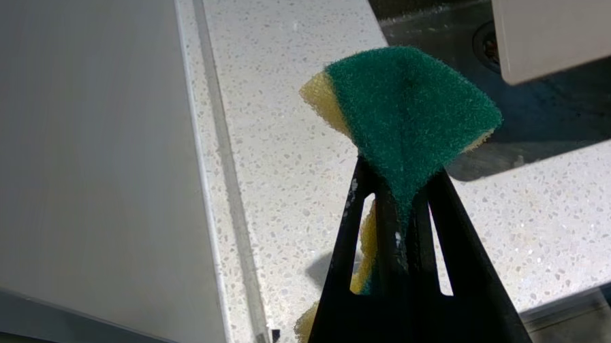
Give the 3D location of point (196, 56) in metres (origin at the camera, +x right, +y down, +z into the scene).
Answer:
(-0.095, -0.102, 0.407)

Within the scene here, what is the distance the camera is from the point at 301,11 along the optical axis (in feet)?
1.411

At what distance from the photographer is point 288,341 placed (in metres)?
0.286

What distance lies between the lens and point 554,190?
0.302m

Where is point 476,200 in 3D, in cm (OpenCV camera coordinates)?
(12.4, 2.1, 30.8)

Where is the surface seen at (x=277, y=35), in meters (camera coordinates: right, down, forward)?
(-0.025, -0.127, 0.419)

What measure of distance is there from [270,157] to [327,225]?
7.5cm

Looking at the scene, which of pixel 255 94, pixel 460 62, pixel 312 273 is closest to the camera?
pixel 312 273

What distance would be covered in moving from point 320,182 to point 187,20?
21.3 cm

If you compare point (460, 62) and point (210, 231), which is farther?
point (460, 62)

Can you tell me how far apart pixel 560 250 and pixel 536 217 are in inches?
1.07

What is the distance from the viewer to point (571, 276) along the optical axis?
27.1 centimetres

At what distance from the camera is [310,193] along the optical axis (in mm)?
334

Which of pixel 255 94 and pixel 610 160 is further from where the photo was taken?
pixel 255 94

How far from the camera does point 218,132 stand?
1.201 feet

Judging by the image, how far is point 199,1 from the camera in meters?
0.450

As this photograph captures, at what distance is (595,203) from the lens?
292 millimetres

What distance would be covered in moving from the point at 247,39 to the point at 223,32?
26 mm

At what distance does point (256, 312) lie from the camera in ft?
0.963

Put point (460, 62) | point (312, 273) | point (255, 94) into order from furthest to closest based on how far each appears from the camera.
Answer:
1. point (460, 62)
2. point (255, 94)
3. point (312, 273)

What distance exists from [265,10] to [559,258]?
339mm
